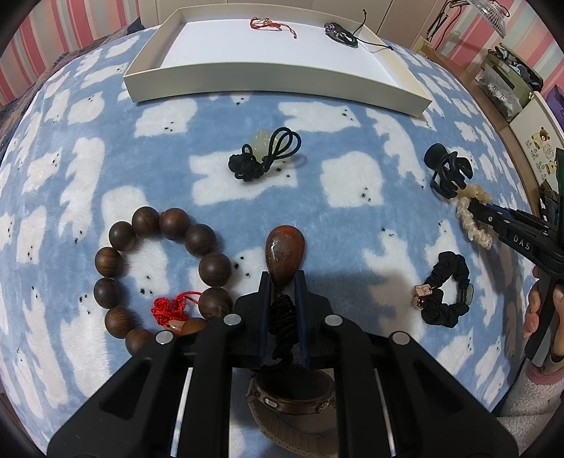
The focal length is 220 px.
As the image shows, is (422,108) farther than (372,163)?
Yes

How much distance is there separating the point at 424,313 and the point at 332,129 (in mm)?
186

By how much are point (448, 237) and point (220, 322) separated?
22.3cm

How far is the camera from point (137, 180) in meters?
0.142

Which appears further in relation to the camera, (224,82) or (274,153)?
(224,82)

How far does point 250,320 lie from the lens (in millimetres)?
79

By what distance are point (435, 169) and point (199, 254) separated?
0.248 metres

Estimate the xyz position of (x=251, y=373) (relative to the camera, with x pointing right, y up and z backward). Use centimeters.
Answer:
(-1.9, -9.3, -11.9)

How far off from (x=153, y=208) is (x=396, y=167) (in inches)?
8.62

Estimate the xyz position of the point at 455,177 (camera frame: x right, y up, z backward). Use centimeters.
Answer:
(18.0, 5.2, -17.1)

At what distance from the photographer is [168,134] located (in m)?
0.160

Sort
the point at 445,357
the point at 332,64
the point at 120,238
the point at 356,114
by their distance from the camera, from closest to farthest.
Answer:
the point at 120,238, the point at 445,357, the point at 356,114, the point at 332,64

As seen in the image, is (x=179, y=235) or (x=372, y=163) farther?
(x=372, y=163)

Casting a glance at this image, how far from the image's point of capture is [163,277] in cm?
12.8

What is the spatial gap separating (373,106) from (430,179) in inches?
4.31

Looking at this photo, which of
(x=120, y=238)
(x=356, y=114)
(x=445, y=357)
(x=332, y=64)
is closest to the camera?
(x=120, y=238)

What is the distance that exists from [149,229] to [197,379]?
4.22 inches

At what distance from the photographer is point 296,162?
172 mm

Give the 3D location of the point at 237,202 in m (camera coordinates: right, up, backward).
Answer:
(-0.031, 0.018, -0.152)

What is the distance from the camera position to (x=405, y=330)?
0.143 metres

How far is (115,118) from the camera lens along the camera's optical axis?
0.155 m

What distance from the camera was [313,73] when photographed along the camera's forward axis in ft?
0.563

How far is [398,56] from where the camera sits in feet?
0.955
